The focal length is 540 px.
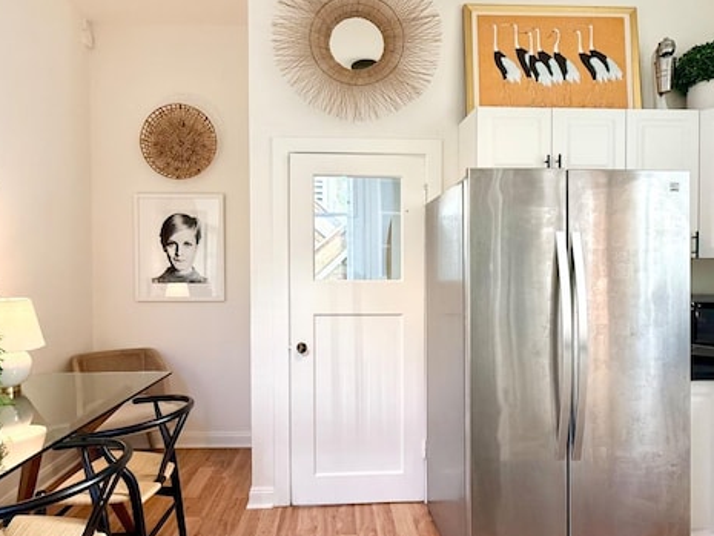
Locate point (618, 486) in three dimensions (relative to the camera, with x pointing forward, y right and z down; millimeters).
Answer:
(2057, 1051, 877)

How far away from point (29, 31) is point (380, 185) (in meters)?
2.18

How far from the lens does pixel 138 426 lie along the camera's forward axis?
209 centimetres

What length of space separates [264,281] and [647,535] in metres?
2.19

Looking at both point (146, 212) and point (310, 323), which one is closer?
point (310, 323)

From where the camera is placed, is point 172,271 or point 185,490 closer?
point 185,490

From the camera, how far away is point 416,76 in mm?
3023

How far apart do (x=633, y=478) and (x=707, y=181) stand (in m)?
1.50

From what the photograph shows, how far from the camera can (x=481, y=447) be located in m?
2.08

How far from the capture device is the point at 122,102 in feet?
13.3

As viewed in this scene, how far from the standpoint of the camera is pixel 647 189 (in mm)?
2072

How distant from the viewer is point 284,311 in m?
3.03

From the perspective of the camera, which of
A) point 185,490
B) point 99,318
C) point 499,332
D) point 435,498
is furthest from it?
point 99,318

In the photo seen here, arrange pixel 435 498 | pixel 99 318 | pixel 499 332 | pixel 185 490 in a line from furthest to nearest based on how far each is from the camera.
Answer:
1. pixel 99 318
2. pixel 185 490
3. pixel 435 498
4. pixel 499 332

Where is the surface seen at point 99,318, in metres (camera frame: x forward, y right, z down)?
(4.05, -1.87, 0.37)

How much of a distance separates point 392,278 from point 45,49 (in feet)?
8.24

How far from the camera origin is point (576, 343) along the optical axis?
6.58 ft

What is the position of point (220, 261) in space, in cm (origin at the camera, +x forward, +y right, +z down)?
(408, -100, -4)

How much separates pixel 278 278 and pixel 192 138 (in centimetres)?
162

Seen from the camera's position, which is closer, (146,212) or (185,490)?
(185,490)

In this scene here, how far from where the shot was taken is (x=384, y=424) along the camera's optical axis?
3013 millimetres

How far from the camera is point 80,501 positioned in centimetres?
211

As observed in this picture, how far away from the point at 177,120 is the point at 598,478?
358cm
